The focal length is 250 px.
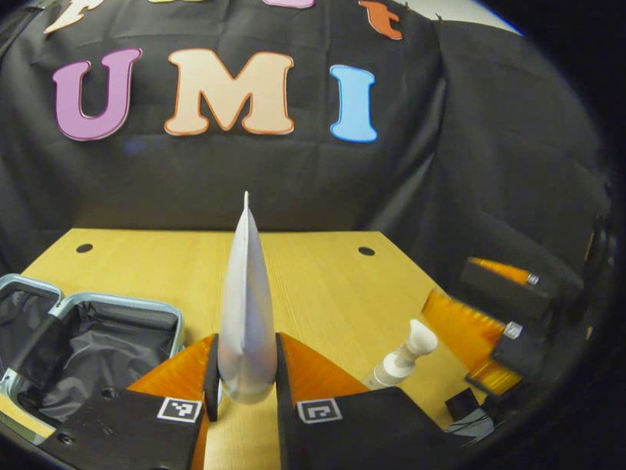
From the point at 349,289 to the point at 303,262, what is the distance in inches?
5.63

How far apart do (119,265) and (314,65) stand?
2.654 ft

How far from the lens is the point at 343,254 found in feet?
2.242

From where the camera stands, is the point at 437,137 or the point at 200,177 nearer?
the point at 200,177

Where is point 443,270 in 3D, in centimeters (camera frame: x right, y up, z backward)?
(54.8, -15.8, -90.4)

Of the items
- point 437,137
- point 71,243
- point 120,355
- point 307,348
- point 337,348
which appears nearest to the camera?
point 307,348

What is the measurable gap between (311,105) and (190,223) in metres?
0.530

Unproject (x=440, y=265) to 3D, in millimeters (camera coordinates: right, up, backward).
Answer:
(525, -132, -896)

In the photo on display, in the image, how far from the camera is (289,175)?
68.8 centimetres

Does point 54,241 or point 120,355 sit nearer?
point 120,355

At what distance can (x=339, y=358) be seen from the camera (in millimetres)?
359

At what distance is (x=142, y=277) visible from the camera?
1.438ft

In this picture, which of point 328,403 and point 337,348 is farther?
point 337,348

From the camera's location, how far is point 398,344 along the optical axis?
15.90 inches

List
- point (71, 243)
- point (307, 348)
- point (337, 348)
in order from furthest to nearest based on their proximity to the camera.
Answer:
point (71, 243)
point (337, 348)
point (307, 348)

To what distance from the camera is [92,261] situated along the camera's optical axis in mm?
435

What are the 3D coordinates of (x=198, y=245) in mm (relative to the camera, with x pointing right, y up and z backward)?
(-302, -33, -602)

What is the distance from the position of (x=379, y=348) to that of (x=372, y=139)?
650 millimetres

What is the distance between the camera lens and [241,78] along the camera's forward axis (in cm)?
49.7

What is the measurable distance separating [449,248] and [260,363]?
964 millimetres

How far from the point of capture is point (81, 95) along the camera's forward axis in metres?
0.323

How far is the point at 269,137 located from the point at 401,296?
22.22 inches

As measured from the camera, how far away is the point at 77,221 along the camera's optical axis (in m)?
0.526
